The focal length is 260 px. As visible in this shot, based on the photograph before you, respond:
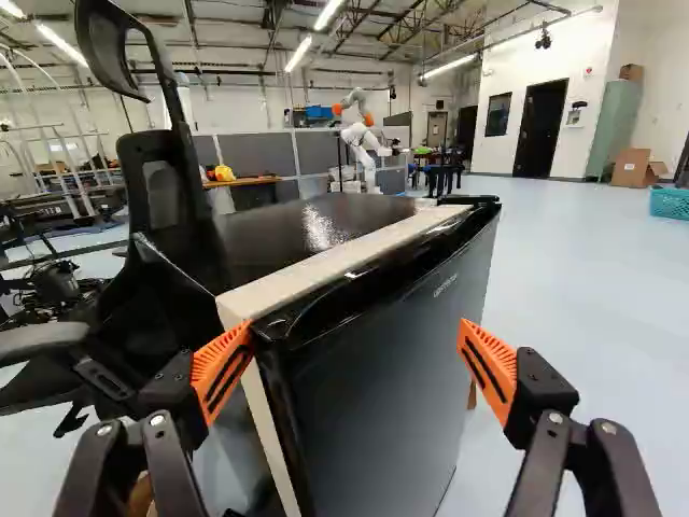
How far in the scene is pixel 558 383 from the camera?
0.371 ft

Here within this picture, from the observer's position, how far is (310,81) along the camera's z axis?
19.640ft

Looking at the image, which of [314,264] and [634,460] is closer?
[634,460]

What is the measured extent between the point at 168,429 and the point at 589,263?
2.72 metres

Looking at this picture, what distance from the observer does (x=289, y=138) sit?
3.03 metres

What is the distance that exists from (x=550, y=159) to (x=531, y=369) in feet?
24.58

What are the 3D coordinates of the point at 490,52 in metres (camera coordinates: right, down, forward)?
(3.258, -5.230, 6.075)

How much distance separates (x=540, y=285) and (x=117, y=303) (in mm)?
2143

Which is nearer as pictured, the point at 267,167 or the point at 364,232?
the point at 364,232

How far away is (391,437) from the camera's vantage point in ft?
1.01

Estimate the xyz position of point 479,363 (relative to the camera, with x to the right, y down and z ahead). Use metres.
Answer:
(0.072, 0.055, 0.149)

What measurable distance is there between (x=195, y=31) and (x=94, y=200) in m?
3.90

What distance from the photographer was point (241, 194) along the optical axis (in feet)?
9.67

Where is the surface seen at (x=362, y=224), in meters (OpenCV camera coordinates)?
(0.010, -0.063, 0.361)

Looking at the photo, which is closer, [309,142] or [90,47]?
[90,47]

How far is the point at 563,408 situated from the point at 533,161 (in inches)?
301.53

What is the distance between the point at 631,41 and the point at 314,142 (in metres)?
6.12

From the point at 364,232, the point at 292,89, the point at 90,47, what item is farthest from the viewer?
the point at 292,89

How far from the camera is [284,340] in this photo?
0.510 feet

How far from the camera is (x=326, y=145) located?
327.6 centimetres

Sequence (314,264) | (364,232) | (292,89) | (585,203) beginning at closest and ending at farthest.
(314,264), (364,232), (585,203), (292,89)

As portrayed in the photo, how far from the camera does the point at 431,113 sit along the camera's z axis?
7.03m

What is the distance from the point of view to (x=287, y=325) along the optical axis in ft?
0.54
